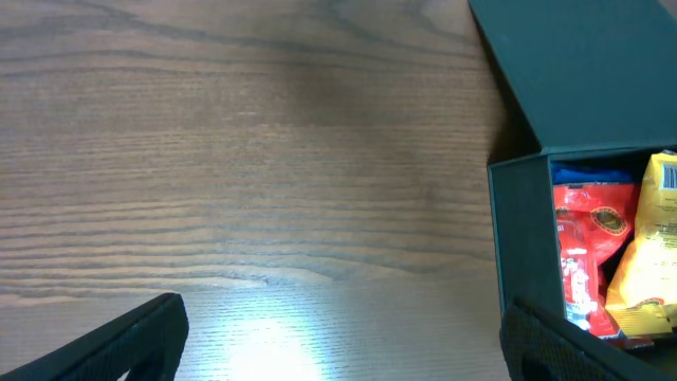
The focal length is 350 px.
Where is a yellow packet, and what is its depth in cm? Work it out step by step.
Pixel: (642, 287)
Edge pixels: (641, 188), (641, 333)
Apparent size = 333 - 188 = 145 px
Real size ≈ 12.4 cm
Distance from the camera = focal length · real size / apparent size = 350 · 12.4 / 145 = 29.9 cm
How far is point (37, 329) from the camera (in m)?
0.286
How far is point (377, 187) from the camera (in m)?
0.321
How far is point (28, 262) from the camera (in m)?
0.287
